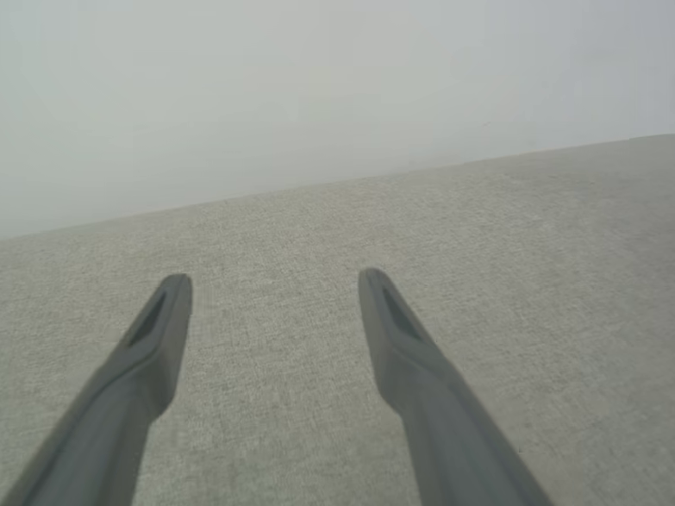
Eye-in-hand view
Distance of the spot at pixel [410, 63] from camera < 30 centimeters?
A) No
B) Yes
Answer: A
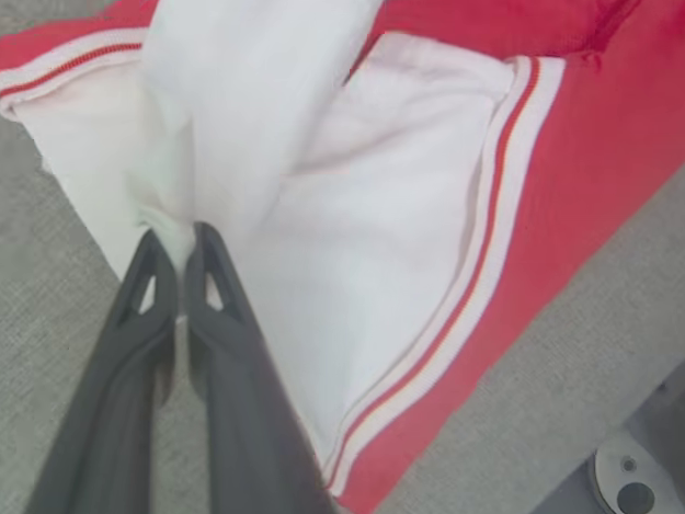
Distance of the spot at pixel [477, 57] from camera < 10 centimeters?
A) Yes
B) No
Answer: B
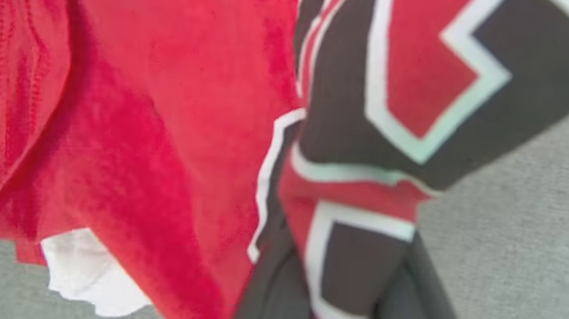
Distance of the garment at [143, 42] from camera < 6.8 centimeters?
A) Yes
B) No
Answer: B
